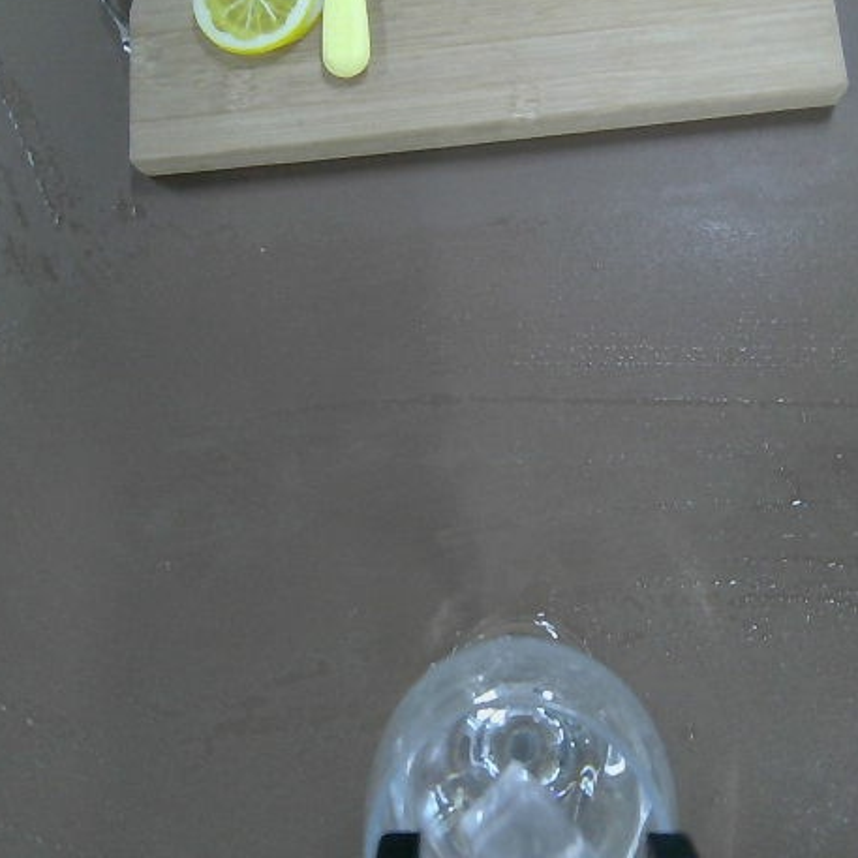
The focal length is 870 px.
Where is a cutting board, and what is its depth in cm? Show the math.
Location: (496, 49)
Edges: (130, 65), (843, 65)
Apparent size = 843 - 130 = 713 px
True size ≈ 33.0 cm
Depth = focal length * true size / apparent size = 870 * 33.0 / 713 = 40.3 cm
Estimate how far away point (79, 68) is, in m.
0.435
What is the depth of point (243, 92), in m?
0.406
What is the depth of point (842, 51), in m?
0.389
